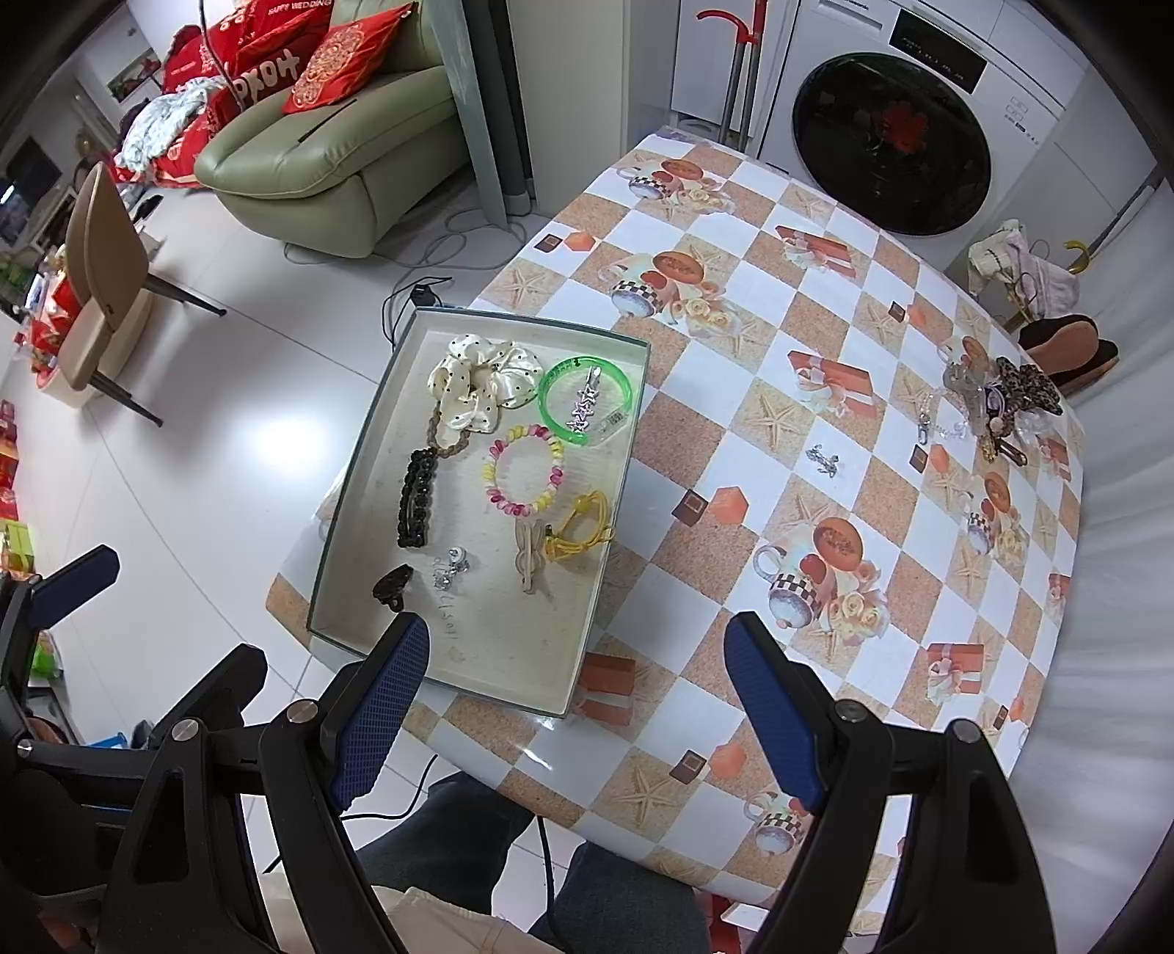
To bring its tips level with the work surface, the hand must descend 0.210 metres.
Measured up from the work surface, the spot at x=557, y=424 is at 0.017 metres.
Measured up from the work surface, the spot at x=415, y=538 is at 0.018 metres.
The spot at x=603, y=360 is 0.015 metres above the work surface.
